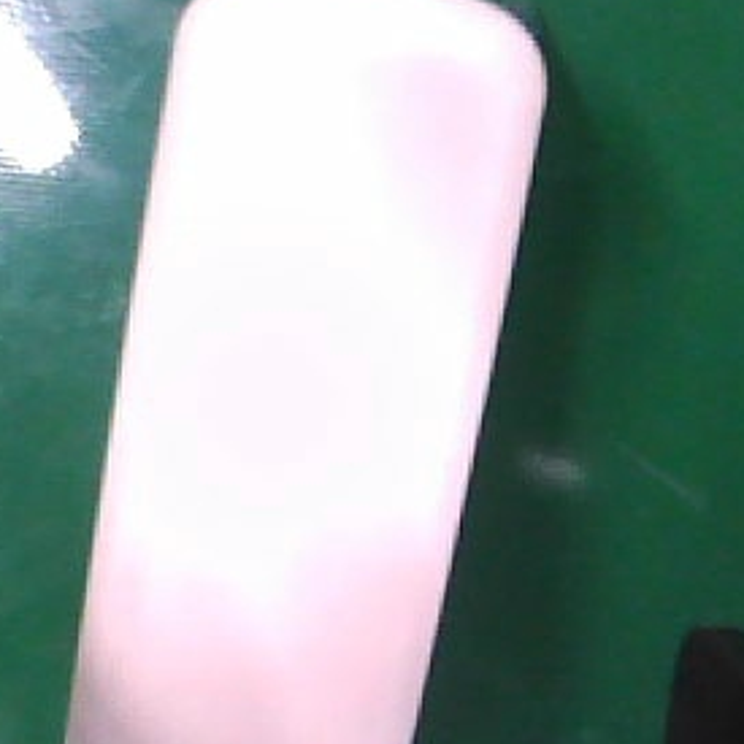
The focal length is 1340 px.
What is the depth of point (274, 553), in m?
0.143
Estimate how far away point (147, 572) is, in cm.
14.9
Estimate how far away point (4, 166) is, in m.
0.193
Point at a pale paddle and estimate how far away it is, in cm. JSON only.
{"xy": [296, 472], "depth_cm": 14.1}
